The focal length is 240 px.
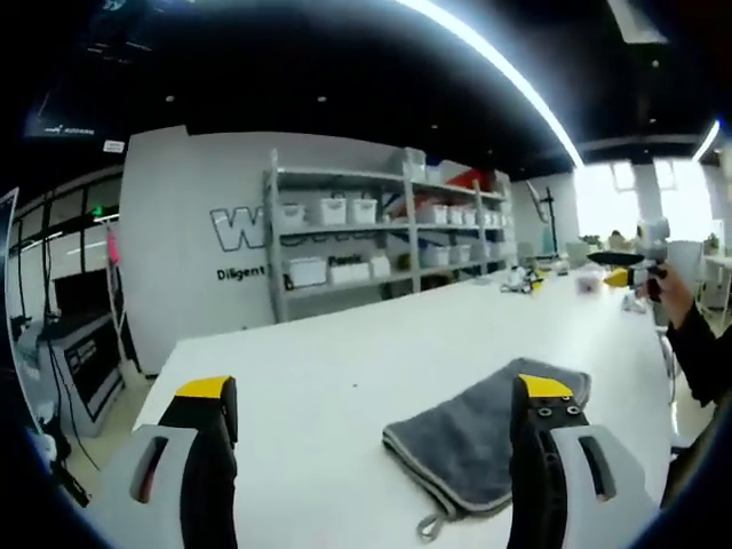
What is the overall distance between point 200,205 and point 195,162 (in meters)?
0.51

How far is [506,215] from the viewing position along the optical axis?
4314mm

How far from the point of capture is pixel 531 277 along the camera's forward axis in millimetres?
1243

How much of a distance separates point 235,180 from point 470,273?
3.92 m

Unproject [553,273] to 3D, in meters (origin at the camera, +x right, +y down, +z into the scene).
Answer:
(1.118, 0.002, 1.174)

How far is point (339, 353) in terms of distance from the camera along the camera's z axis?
61.7 cm

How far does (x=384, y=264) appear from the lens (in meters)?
2.87

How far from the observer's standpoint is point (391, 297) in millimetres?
3305

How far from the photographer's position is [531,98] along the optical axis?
1709mm

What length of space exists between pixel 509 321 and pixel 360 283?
6.222 ft

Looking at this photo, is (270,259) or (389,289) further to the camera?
(389,289)

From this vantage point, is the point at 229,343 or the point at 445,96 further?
the point at 445,96

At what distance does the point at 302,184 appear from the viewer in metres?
2.47

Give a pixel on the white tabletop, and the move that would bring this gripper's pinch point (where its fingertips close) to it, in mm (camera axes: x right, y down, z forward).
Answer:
[332, 389], offset (-72, 180, 317)

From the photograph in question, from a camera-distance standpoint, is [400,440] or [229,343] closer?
[400,440]

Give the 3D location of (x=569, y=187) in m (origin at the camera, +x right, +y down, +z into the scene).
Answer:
(4.750, -2.064, 4.048)

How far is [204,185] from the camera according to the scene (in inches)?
79.82

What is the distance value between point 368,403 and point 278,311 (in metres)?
2.35
